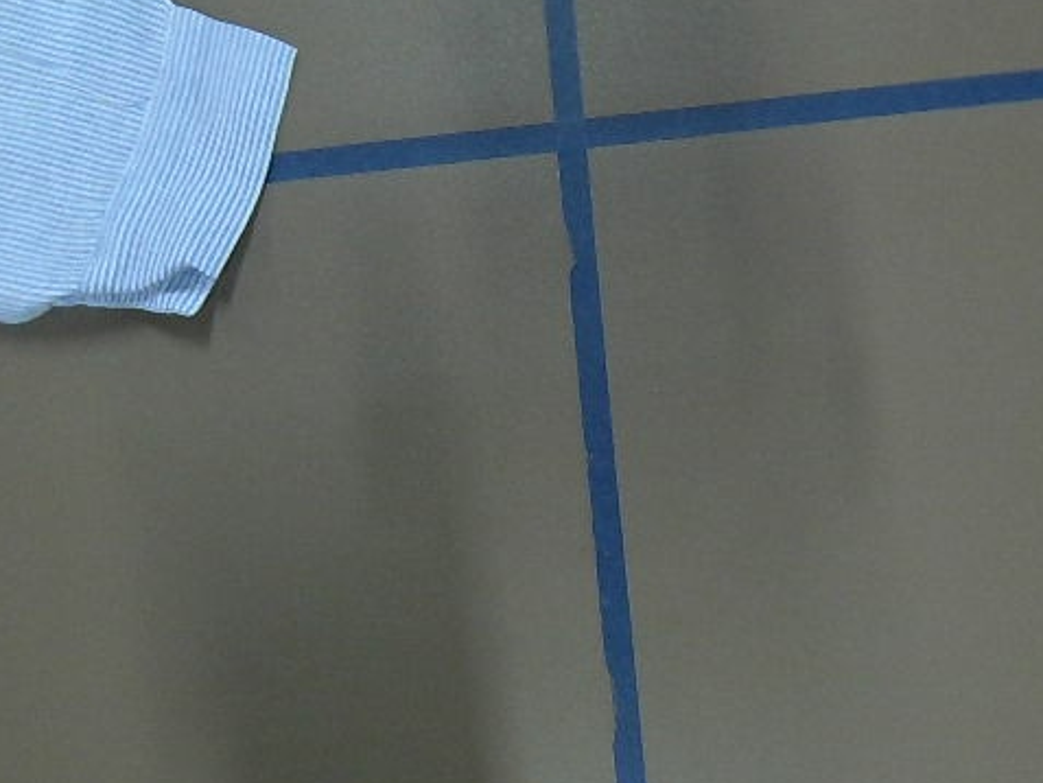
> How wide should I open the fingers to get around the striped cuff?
about 1.8 inches
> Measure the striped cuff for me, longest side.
about 4.0 inches
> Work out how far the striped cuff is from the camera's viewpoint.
about 13.5 inches
